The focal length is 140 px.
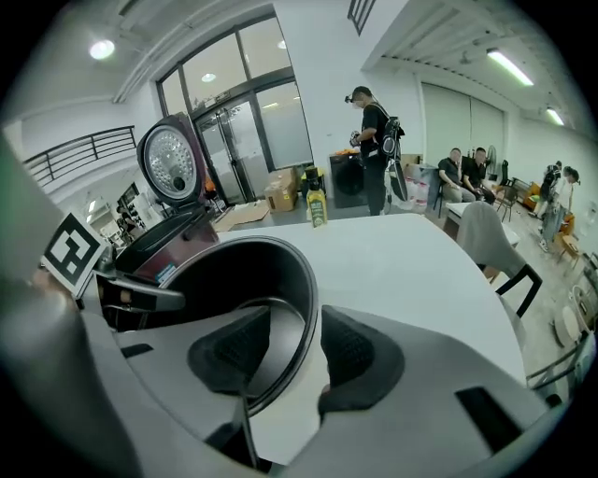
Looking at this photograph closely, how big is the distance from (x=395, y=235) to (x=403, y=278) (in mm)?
155

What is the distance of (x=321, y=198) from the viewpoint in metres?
0.365

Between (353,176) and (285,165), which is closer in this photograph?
(353,176)

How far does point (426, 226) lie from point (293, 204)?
239.9 cm

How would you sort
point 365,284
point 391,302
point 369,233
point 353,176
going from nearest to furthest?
point 391,302
point 365,284
point 369,233
point 353,176

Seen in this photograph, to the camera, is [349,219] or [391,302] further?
[349,219]

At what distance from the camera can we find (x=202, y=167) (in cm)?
32.1

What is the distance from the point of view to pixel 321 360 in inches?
6.70

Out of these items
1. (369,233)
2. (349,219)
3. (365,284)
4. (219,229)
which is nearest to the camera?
(365,284)

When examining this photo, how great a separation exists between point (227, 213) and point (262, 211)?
1.146 metres

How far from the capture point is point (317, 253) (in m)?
0.378

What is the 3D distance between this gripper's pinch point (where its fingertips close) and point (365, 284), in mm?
223

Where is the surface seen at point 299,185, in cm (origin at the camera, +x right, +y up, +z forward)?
(7.4, 118.5, 316.4)

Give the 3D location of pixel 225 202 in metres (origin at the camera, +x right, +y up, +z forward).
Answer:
(-1.945, 0.947, 3.611)

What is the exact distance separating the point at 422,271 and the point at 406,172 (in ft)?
10.166

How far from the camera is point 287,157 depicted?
2849mm

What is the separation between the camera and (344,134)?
2208 millimetres

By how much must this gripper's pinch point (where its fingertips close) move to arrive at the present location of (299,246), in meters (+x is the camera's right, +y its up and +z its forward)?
(0.017, 0.024, 0.315)

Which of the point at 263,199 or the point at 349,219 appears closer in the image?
the point at 349,219

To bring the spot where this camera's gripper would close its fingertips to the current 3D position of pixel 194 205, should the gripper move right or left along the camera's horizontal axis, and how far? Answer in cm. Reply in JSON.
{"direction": "left", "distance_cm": 30.8}

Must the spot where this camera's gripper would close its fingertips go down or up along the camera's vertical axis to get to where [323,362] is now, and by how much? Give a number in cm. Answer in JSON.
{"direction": "down", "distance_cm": 13.6}

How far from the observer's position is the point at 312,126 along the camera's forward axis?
7.351ft

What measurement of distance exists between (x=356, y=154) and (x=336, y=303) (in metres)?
2.149

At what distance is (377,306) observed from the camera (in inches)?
8.72

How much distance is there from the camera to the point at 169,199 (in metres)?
0.374

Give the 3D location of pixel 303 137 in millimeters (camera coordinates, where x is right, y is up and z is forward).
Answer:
(143, 2024, 2551)

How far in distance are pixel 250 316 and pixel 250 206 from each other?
3484 mm
